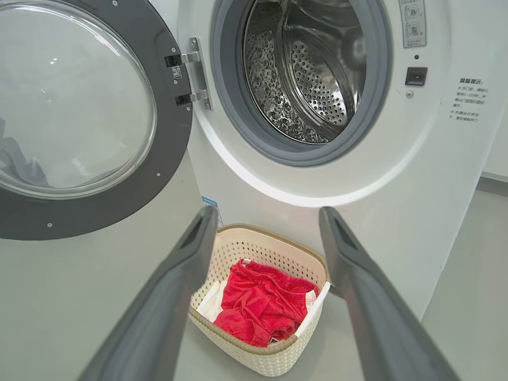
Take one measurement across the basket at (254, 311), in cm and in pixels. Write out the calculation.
Physical span ≈ 24.0 cm
Edges: (236, 359), (283, 237)
Span in the image = √((283 - 236)² + (359 - 237)²) = 131 px
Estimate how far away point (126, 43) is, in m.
0.415
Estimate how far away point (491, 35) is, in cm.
24.1
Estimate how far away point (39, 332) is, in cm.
58.1
